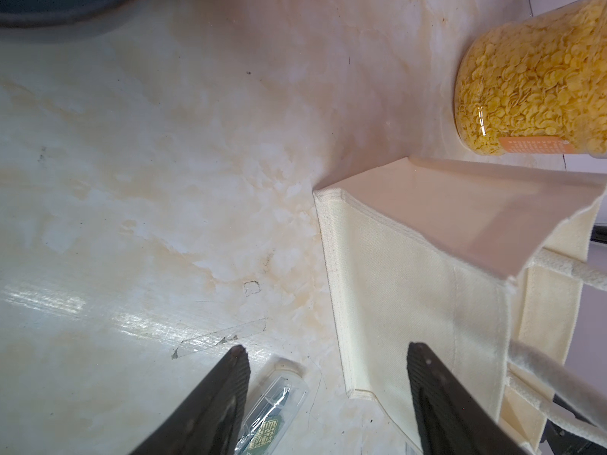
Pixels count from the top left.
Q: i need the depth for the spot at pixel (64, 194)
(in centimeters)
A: about 14.6 centimetres
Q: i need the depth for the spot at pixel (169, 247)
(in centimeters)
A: about 17.6 centimetres
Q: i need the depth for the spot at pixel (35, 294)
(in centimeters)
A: about 15.0 centimetres
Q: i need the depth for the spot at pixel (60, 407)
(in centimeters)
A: about 16.8 centimetres
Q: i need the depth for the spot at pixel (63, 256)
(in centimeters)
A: about 15.2 centimetres
